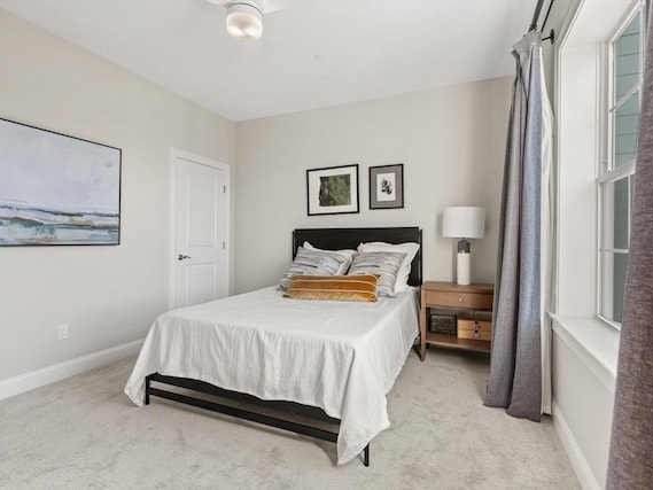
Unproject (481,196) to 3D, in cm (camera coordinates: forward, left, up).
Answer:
(336, -149, 46)

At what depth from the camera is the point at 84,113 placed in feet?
9.34

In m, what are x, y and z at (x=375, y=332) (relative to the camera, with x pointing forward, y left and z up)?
(1.93, -0.27, -0.48)

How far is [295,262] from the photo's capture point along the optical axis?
138 inches

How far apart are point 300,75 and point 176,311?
2340 millimetres

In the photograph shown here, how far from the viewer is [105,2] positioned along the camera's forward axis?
2.29 metres

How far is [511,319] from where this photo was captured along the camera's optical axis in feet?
7.20

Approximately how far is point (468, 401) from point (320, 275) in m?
1.45

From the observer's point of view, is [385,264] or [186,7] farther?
[385,264]

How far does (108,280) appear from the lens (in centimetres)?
306

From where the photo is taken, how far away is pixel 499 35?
2632 mm

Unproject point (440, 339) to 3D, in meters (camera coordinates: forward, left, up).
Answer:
(3.09, -1.01, -0.83)

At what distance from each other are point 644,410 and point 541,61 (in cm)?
233

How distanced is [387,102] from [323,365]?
9.67 feet

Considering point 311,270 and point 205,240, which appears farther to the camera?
point 205,240

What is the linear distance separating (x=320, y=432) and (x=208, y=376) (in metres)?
0.74

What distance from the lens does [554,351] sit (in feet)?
6.75

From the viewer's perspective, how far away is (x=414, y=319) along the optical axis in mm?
3042

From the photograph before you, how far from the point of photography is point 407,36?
8.68 feet

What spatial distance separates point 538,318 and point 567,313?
0.49ft

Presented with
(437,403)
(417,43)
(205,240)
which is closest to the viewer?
(437,403)

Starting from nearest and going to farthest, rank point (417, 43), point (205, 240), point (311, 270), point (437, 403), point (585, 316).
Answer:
point (585, 316)
point (437, 403)
point (417, 43)
point (311, 270)
point (205, 240)

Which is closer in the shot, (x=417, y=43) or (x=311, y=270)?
(x=417, y=43)
